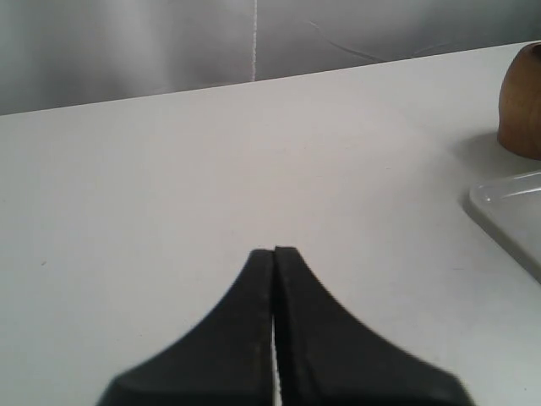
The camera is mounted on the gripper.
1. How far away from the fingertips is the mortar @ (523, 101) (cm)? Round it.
40 cm
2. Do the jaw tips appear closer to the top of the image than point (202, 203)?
no
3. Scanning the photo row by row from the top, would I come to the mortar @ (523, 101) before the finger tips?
yes
